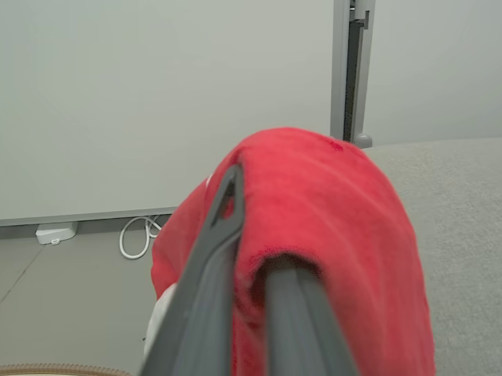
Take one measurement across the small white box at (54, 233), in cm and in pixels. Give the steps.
Actual size: about 10.1 cm
Edge pixels: (36, 235), (76, 232)
Size in pixels = sqrt((76 - 36)^2 + (235 - 232)^2) = 40 px
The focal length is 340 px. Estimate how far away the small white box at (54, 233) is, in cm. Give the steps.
Distance = focal length * actual size / size in pixels = 340 * 10.1 / 40 = 85.8 cm
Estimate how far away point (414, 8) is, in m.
0.637
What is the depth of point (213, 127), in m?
0.756
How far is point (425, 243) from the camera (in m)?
0.304
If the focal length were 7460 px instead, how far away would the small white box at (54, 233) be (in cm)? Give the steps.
Distance = focal length * actual size / size in pixels = 7460 * 10.1 / 40 = 1883.7 cm
